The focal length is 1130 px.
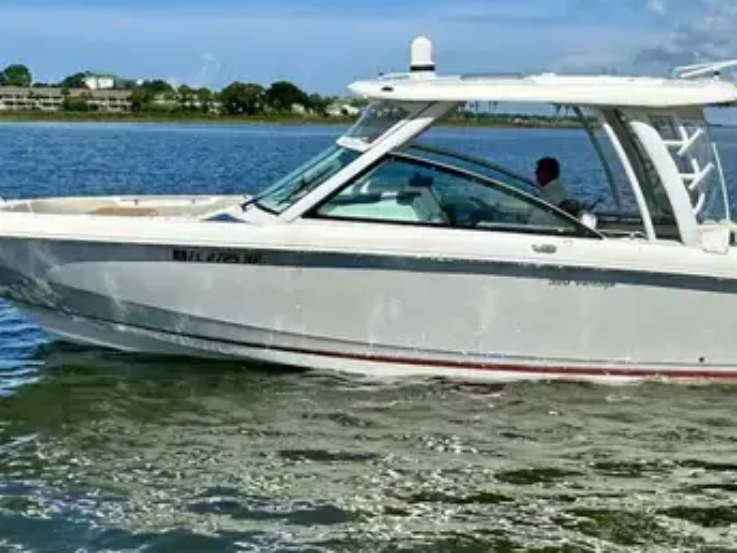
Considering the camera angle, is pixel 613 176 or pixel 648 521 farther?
pixel 613 176

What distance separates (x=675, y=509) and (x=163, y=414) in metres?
3.88

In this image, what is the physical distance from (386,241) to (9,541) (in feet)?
11.7

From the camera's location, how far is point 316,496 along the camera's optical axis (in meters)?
7.06

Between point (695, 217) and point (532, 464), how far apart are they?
275 centimetres

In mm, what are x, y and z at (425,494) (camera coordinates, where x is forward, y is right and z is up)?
(7086, 358, -1336)

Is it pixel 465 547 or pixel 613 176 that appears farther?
pixel 613 176

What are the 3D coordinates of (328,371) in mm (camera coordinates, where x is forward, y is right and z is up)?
(9466, -315, -777)

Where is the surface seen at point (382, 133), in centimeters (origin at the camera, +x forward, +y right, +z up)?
(921, 11, 116)

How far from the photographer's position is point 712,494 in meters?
7.08

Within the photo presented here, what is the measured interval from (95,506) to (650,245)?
4.50 meters

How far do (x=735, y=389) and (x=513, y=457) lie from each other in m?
2.40

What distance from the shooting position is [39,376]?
32.5 ft

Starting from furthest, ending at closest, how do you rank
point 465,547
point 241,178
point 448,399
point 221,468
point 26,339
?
1. point 241,178
2. point 26,339
3. point 448,399
4. point 221,468
5. point 465,547

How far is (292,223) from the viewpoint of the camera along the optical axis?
906cm

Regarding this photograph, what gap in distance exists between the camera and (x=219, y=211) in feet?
33.1

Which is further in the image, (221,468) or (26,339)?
(26,339)

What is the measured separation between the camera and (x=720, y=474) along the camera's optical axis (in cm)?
741

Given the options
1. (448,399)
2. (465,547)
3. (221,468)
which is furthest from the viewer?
(448,399)

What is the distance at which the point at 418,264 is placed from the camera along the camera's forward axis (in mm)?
8885

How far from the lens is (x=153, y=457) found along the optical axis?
778cm

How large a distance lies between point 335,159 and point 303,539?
376cm

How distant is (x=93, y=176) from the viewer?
42.4 m
